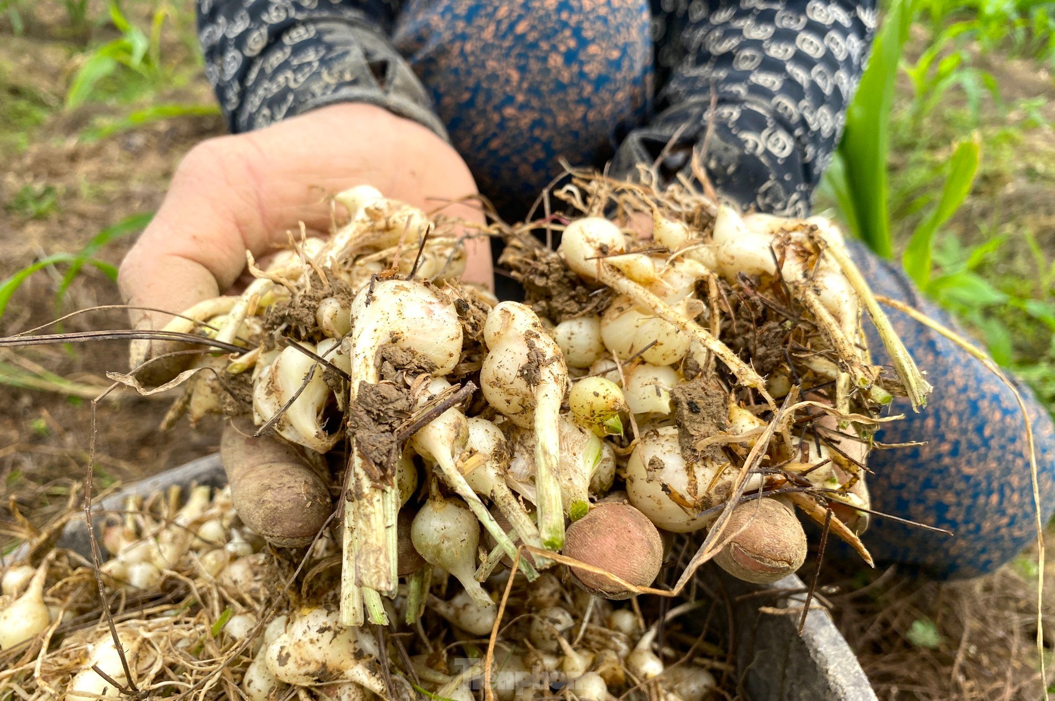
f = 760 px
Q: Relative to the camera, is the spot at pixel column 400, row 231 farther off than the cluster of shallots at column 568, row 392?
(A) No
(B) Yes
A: B
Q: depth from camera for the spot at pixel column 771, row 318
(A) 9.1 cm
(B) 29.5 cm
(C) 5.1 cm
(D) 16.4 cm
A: D
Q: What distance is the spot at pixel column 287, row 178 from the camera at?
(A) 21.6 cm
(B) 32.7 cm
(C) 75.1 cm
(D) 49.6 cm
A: A
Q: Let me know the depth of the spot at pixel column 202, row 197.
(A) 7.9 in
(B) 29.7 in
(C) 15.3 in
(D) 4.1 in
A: A
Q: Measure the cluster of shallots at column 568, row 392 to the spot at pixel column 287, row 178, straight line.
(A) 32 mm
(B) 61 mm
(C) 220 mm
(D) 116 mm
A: D
